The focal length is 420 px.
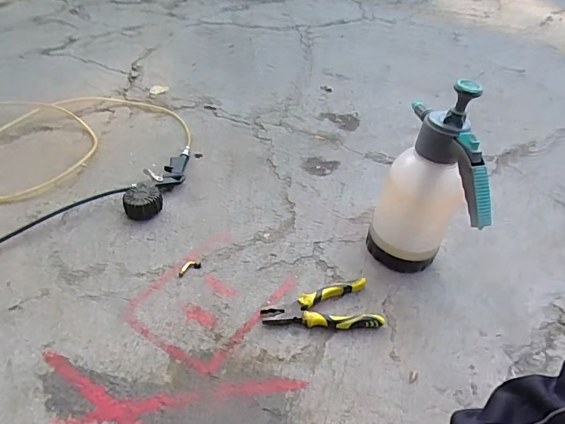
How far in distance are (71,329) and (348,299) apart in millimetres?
436

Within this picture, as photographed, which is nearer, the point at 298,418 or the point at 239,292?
the point at 298,418

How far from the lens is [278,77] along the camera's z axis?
1.316 meters

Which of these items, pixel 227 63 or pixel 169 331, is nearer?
pixel 169 331

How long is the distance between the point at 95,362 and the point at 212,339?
0.164m

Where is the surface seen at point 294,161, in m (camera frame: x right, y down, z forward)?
(0.028, -0.122, 1.011)

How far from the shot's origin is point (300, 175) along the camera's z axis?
3.173ft

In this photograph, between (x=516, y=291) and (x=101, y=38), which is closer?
(x=516, y=291)

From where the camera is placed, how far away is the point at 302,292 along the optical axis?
705 mm

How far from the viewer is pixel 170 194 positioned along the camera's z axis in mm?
876

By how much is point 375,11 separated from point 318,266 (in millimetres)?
1760

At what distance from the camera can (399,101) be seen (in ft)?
4.179

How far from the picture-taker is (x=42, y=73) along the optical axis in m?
1.290

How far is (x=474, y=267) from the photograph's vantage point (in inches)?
31.18

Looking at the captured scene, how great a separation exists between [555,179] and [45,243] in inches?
44.63

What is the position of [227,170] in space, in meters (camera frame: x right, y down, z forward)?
(-0.125, -0.095, 0.964)

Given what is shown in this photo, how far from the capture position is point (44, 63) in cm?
132.1

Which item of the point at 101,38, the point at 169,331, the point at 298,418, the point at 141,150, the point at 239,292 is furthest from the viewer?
the point at 101,38

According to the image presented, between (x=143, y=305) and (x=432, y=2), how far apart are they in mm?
2285

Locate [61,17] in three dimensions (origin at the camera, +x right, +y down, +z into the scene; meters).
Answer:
(-0.853, -0.749, 1.619)

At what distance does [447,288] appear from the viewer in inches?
29.46

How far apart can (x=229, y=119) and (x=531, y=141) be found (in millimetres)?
847

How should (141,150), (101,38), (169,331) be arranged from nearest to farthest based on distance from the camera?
1. (169,331)
2. (141,150)
3. (101,38)
